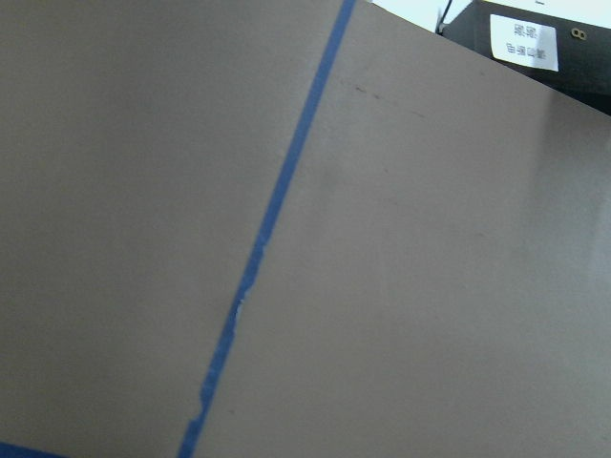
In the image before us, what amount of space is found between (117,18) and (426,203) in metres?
0.275

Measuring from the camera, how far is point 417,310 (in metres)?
0.351

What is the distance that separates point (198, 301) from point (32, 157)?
146mm

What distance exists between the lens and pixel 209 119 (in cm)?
32.8

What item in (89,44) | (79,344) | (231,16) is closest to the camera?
(79,344)

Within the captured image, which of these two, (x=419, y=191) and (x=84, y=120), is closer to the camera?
(x=84, y=120)

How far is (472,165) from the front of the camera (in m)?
0.382

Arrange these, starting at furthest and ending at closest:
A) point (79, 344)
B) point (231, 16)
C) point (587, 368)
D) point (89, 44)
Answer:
point (587, 368)
point (231, 16)
point (89, 44)
point (79, 344)

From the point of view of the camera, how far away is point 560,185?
40.5 cm

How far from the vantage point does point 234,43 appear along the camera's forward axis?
0.341 meters

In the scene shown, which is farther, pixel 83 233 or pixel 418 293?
pixel 418 293

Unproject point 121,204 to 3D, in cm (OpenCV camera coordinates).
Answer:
(-12.8, -1.6, 30.5)

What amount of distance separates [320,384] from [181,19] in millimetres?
291

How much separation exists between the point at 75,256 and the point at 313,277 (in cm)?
16.5

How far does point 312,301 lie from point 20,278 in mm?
196

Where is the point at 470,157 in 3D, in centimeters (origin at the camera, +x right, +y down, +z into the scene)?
(14.2, -6.0, 38.3)

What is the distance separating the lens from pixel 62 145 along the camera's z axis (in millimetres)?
300

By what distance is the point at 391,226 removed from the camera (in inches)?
13.99

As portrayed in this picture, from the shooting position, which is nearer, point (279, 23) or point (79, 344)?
point (79, 344)

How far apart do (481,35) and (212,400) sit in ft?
1.292

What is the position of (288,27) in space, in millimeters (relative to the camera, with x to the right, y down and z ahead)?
(-14, -160, 353)

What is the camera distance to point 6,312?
0.917 feet

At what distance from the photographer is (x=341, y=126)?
1.164 ft
